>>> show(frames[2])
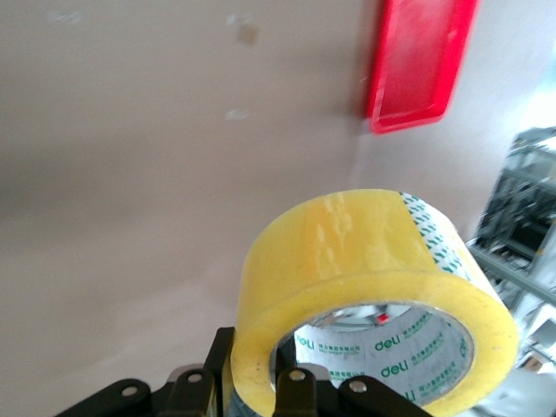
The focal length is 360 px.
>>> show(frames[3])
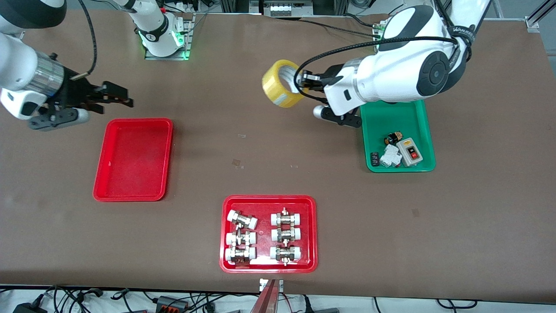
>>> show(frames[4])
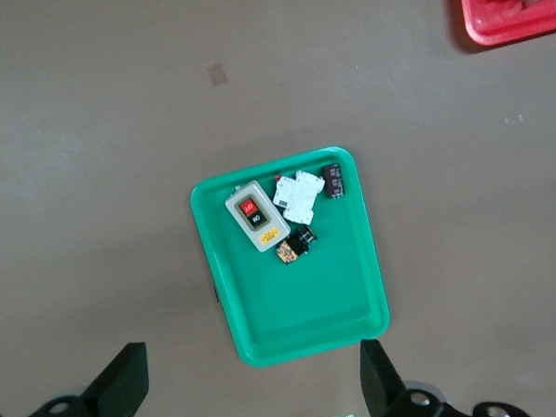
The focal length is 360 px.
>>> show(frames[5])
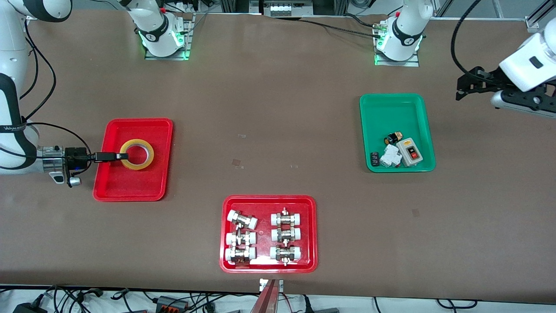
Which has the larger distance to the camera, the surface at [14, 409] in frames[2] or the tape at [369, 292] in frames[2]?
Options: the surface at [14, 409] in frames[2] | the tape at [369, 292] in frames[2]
the surface at [14, 409] in frames[2]
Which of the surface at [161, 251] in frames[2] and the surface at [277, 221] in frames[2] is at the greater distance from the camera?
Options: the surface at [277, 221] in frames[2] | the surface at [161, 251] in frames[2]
the surface at [161, 251] in frames[2]
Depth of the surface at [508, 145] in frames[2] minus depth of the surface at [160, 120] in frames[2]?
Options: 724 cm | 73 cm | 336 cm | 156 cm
73 cm
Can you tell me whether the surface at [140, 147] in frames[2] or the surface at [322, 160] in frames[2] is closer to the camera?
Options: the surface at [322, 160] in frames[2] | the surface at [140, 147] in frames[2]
the surface at [140, 147] in frames[2]
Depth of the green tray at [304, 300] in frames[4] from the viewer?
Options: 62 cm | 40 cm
62 cm
